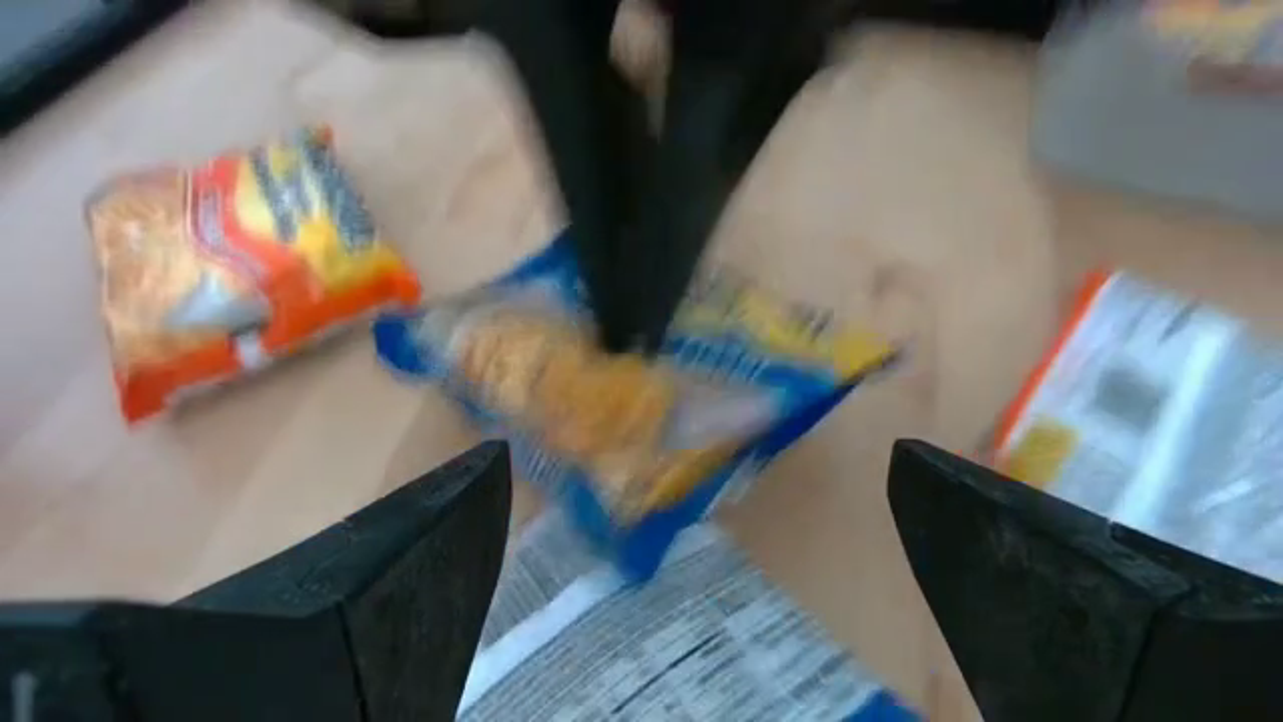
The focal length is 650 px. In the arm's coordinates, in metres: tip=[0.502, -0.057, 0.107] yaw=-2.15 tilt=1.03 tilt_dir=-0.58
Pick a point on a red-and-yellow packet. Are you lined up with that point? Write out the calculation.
Red-and-yellow packet: at (247, 259)
Going straight down, the gripper lands at: (688, 608)
Gap right in the picture ≈ -0.165 m
Gap up in the picture ≈ 0.135 m
Picture right, in the arm's axes = (cos(yaw), sin(yaw)) = (cos(-2.15), sin(-2.15)) = (-0.547, -0.837)
Picture up, in the arm's axes = (-sin(yaw), cos(yaw)) = (0.837, -0.547)
Move = gap right * picture right + gap up * picture up = -0.165 * (-0.547, -0.837) + 0.135 * (0.837, -0.547) = (0.203, 0.064) m
New position = tip + move = (0.502, -0.057) + (0.203, 0.064) = (0.705, 0.007) m
Length of the move = sqrt(0.203^2 + 0.064^2) = 0.213 m
Lined up (within 0.02 m)? 0.213 >= 0.02, so no
